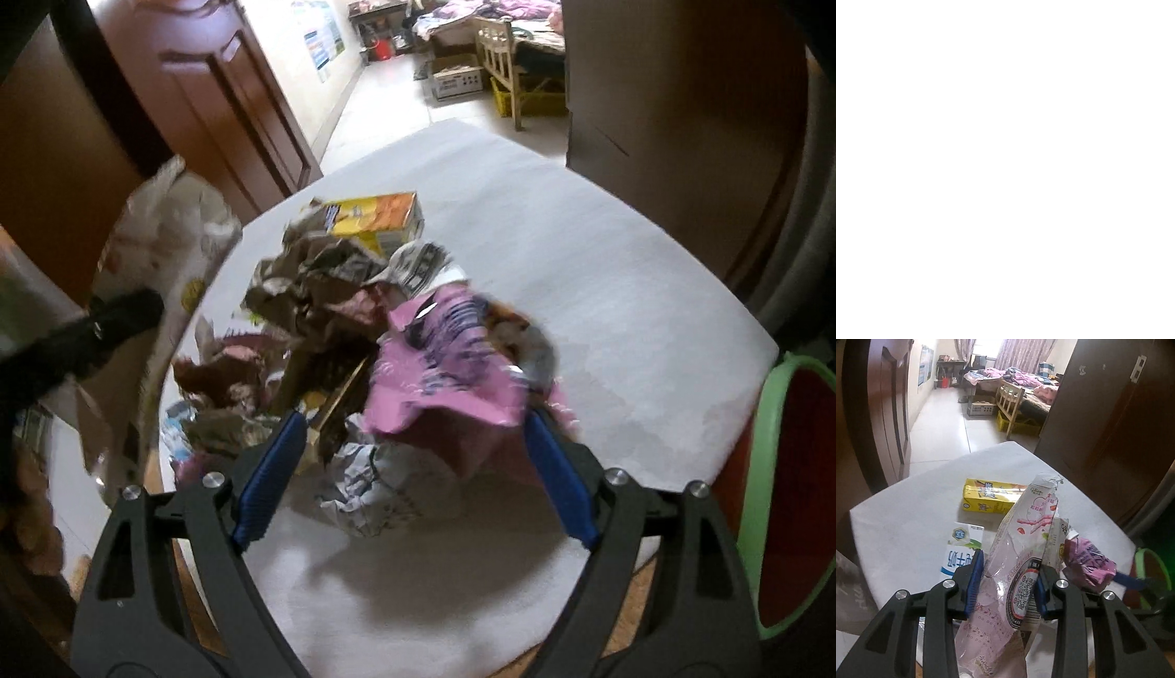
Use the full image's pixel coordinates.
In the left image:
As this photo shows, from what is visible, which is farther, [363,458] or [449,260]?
[449,260]

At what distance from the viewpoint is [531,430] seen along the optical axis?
0.332ft

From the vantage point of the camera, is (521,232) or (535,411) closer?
(535,411)

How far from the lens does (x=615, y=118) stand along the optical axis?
0.523 m

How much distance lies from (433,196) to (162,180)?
27.1 centimetres

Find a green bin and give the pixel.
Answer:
[768,469]

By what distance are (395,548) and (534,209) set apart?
1.003ft

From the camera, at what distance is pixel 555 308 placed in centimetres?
22.3

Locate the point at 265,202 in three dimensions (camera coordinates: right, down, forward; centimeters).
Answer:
(-38.3, -32.5, 70.9)

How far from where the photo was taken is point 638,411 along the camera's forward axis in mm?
168

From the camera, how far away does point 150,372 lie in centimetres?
10.3

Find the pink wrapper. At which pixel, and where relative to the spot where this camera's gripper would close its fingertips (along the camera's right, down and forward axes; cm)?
[444,361], offset (1.1, -2.4, 0.3)

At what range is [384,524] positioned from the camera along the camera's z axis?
5.60 inches

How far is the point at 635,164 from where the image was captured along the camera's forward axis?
1.689ft

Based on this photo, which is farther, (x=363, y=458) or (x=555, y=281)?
(x=555, y=281)

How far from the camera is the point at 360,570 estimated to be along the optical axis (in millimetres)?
158

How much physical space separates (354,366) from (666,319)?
23.1cm

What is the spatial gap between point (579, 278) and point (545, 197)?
0.353 feet

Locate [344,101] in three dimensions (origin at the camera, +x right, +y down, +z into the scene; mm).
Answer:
(-534, -1719, 1934)
